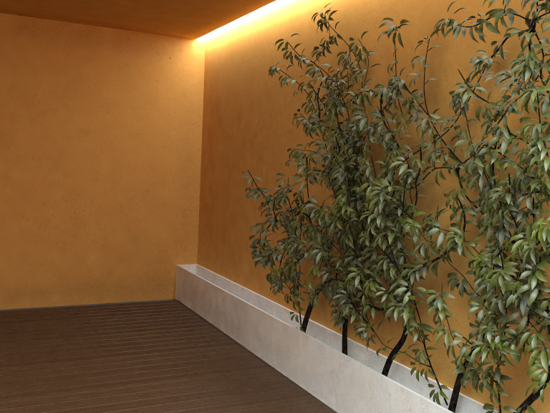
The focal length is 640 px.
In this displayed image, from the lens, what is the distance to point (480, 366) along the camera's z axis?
3030 millimetres

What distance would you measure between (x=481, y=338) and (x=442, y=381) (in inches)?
19.6

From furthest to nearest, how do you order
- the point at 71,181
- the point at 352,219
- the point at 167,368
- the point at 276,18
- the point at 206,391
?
the point at 71,181, the point at 276,18, the point at 167,368, the point at 206,391, the point at 352,219

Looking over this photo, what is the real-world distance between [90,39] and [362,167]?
4383 mm

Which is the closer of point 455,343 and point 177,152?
point 455,343

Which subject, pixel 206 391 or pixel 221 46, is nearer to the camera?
pixel 206 391

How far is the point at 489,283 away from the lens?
289cm

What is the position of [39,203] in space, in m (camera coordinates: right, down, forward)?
(-2.46, -0.04, 6.73)

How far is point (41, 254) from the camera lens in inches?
267

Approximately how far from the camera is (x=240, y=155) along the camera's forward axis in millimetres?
6372

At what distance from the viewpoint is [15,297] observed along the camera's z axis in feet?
22.0

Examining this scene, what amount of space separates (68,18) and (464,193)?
192 inches

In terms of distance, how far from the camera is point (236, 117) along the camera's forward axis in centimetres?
647

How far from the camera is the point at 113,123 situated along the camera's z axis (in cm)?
699

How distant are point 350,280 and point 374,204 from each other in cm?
49

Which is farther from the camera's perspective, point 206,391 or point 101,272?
point 101,272

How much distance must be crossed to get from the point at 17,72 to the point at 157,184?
1849 mm

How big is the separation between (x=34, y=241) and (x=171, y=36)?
2688 mm

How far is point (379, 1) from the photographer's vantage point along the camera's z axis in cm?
420

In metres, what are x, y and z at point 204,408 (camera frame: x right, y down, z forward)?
(-0.46, 1.30, 4.17)

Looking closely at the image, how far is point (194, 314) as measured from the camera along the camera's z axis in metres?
6.69

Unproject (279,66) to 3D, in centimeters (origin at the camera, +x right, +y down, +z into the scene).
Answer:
(4, -124, 558)

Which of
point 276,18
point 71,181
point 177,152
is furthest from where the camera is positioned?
point 177,152
